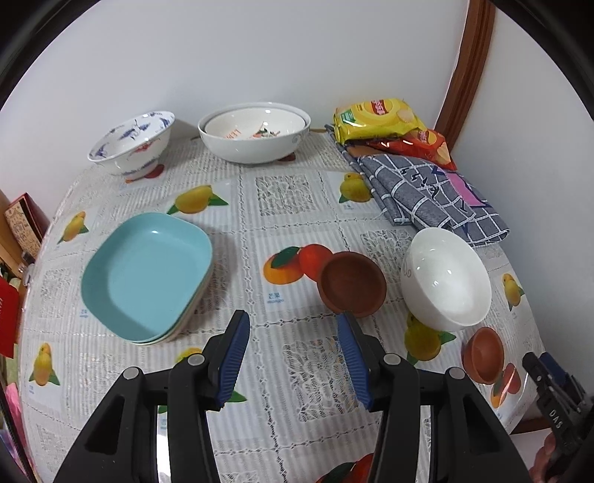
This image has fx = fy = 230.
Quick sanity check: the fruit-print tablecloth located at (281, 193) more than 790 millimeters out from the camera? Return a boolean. False
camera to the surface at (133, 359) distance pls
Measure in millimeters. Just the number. 174
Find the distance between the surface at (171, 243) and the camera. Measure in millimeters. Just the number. 237
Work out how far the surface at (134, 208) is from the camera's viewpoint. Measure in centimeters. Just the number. 28.7
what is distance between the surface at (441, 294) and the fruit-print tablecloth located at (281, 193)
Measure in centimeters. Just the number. 26.0
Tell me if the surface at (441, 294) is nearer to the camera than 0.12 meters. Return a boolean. False
